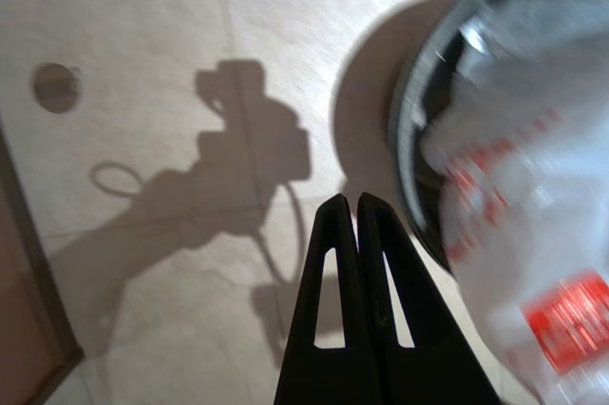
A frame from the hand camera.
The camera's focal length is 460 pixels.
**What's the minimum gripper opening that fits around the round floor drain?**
About 2.3 inches

